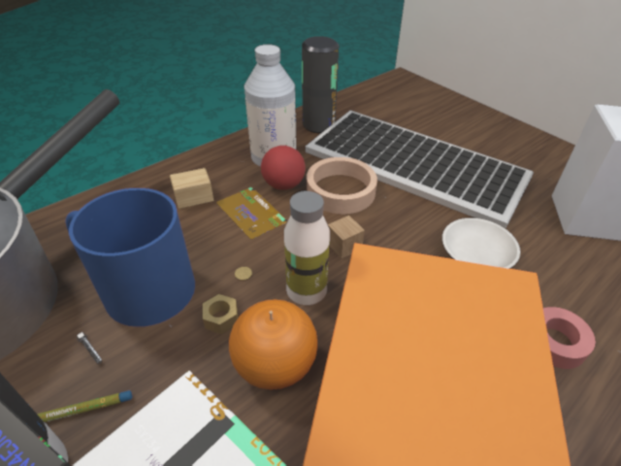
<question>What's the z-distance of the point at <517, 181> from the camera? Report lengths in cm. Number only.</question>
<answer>61.0</answer>
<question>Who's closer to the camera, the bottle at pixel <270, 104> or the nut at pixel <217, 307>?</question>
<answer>nut</answer>
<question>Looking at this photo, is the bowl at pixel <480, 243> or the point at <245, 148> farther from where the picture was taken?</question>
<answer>point at <245, 148></answer>
